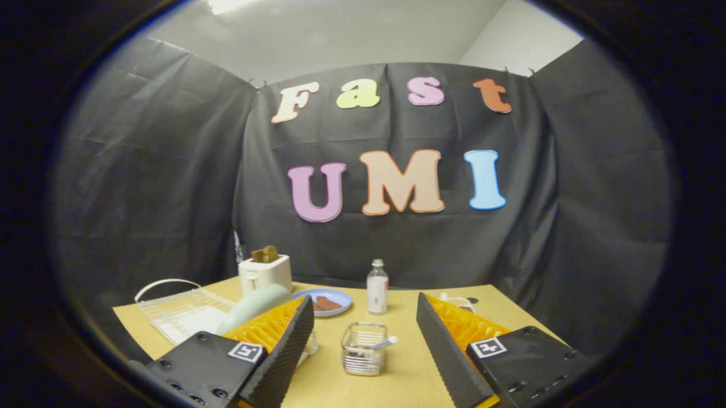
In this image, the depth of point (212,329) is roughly thirty-four centimetres.
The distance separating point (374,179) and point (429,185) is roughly twenty-four centimetres.
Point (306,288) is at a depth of seventy-six centimetres.
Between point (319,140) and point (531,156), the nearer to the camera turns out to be point (531,156).
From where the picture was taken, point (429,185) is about eighty-seven centimetres away.
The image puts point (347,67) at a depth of one hundred six centimetres.
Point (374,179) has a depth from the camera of ninety-three centimetres.
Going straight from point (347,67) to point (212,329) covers one hundred fifty-seven centimetres.
